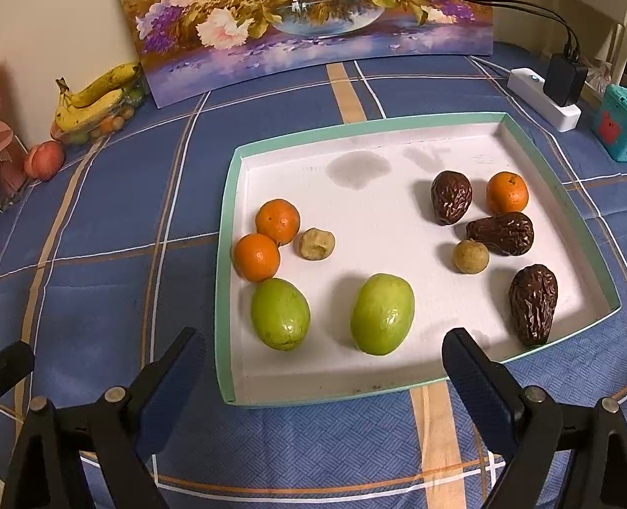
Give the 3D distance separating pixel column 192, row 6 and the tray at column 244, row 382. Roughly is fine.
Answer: 50 cm.
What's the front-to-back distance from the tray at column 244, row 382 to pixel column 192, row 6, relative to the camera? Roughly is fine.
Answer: 12 cm.
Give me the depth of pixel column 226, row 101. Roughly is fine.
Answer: 39 cm.
